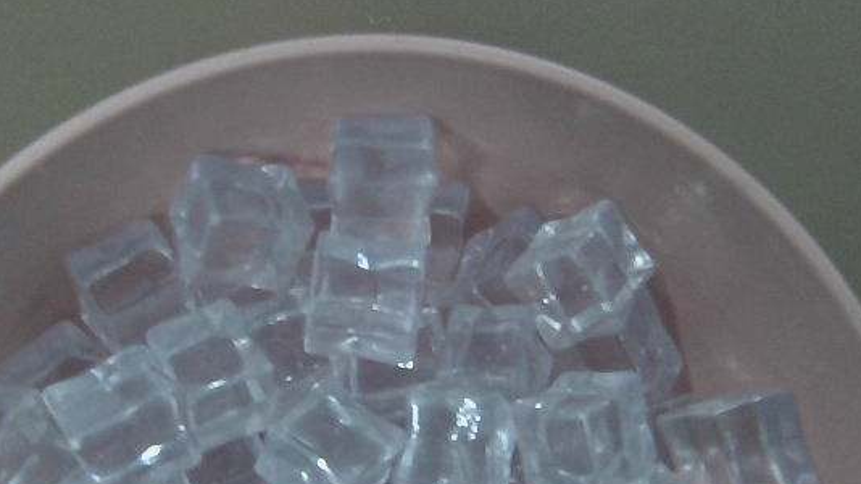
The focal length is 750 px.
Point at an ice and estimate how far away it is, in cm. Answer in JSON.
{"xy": [737, 450], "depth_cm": 16.3}
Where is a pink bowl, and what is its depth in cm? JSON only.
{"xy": [536, 133], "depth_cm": 15.6}
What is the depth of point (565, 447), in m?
0.165
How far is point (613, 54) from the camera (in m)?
0.243
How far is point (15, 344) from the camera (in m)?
0.169
